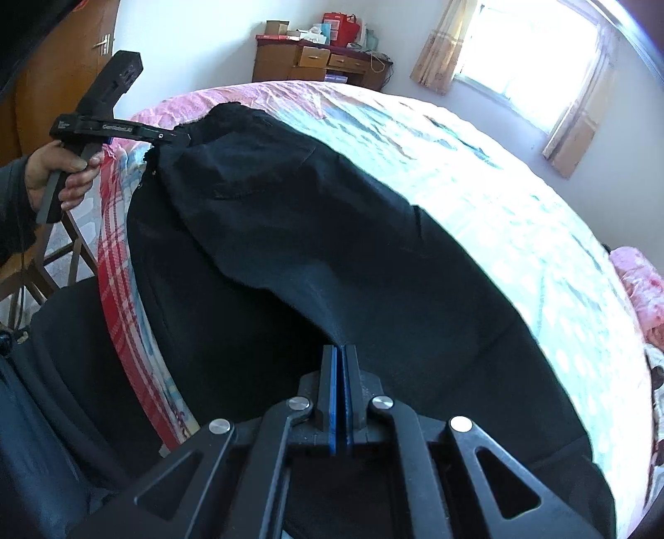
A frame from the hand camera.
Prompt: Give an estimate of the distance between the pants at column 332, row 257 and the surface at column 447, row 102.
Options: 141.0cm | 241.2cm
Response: 241.2cm

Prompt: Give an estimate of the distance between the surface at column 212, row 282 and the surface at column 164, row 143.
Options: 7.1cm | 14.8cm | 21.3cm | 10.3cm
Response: 21.3cm

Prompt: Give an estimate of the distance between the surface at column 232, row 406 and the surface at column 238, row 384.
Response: 1.4cm

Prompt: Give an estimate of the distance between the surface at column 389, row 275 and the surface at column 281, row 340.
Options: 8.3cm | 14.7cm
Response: 8.3cm

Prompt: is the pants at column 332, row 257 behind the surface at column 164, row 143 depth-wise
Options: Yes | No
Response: No

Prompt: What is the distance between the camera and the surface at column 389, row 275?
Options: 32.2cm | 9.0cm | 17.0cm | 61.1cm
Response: 17.0cm

